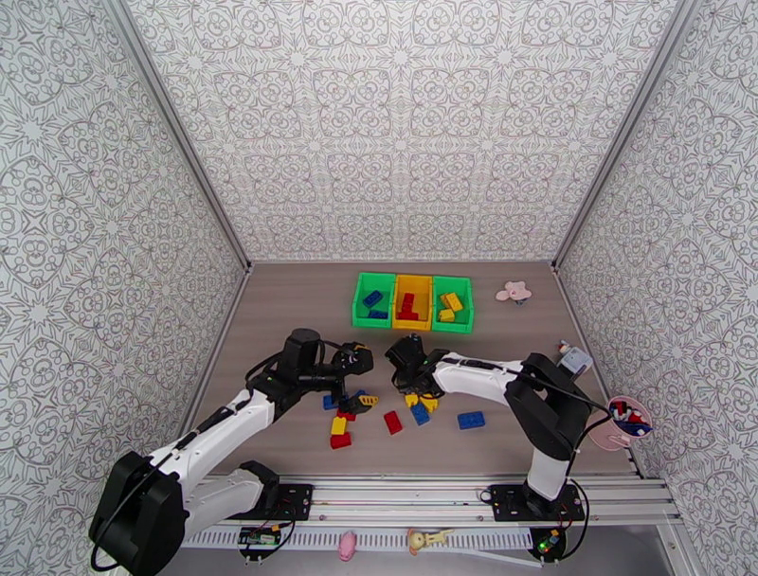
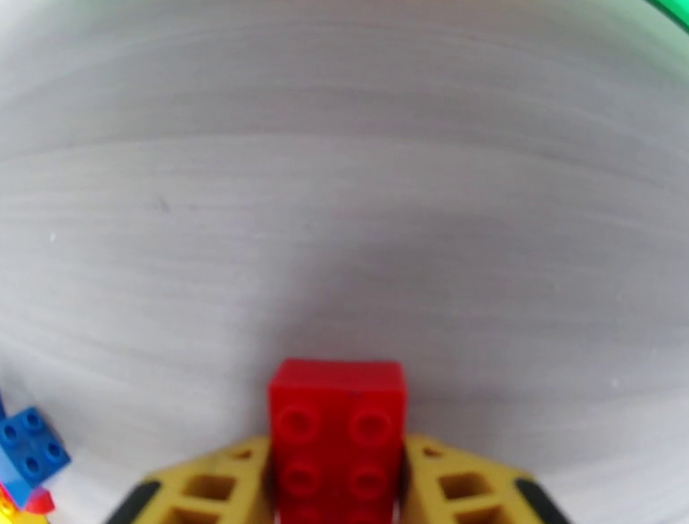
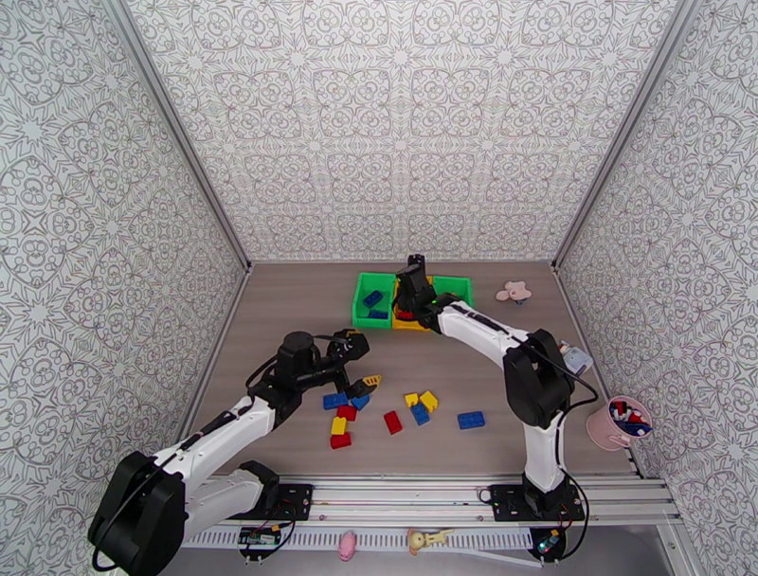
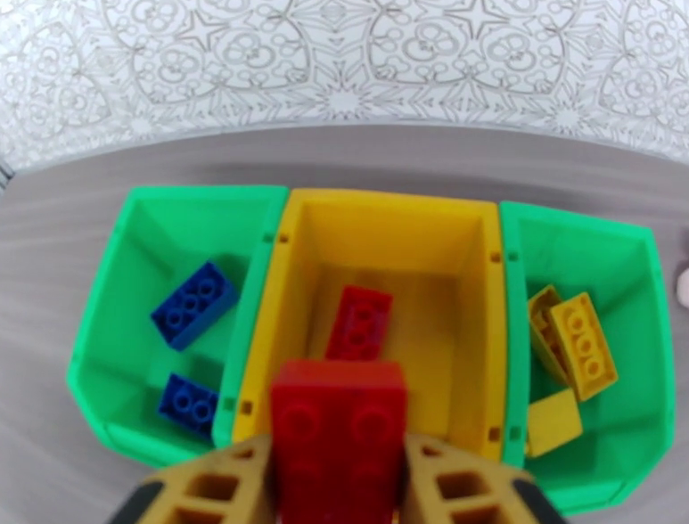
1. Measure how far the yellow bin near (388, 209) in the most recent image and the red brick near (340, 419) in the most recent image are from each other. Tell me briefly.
Roughly 14.8 cm.
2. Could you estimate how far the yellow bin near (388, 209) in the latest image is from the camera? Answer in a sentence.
It's 20.5 cm away.
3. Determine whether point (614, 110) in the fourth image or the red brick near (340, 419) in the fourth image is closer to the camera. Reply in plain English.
The red brick near (340, 419) in the fourth image, it seems.
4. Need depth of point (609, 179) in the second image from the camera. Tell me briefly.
Somewhere near 8.7 cm.
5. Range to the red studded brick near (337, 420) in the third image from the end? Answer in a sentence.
The red studded brick near (337, 420) in the third image from the end sits about 7.5 cm away.
